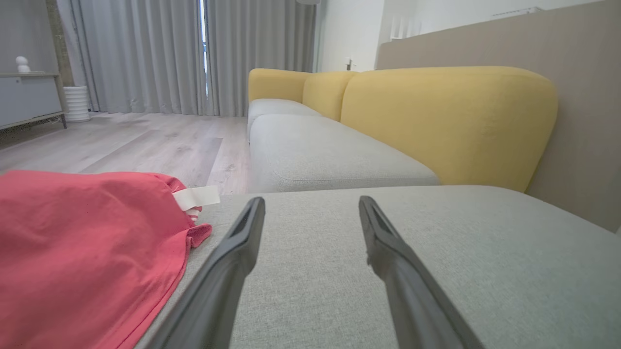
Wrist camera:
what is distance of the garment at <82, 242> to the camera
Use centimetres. Looks like 18.5 cm.
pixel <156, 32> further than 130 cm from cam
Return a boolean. true
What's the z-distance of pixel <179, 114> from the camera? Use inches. The camera is 124.4 in from pixel <179, 114>.
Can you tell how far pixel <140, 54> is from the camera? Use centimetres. It's roughly 286.0 cm from the lens.
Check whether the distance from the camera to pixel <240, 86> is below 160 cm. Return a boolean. false
